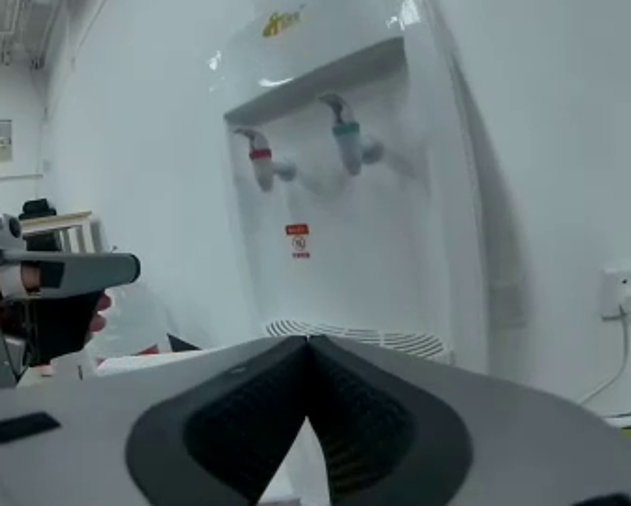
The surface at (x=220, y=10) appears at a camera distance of 25.3 inches.
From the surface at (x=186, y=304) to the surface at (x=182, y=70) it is 34.4 inches.
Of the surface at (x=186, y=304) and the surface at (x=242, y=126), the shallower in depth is the surface at (x=242, y=126).
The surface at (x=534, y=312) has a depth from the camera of 17.2 inches.
